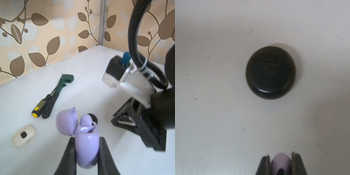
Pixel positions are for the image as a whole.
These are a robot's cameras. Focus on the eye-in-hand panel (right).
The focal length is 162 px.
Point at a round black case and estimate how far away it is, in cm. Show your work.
Pixel: (271, 72)
Endpoints: (270, 46), (270, 99)
Apparent size = 99 - 46 = 53 px
Actual size ≈ 4.8 cm
Distance = focal length · actual size / apparent size = 162 · 4.8 / 53 = 14.7 cm
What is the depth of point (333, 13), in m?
0.180
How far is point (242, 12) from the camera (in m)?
0.190
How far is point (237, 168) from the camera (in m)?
0.151
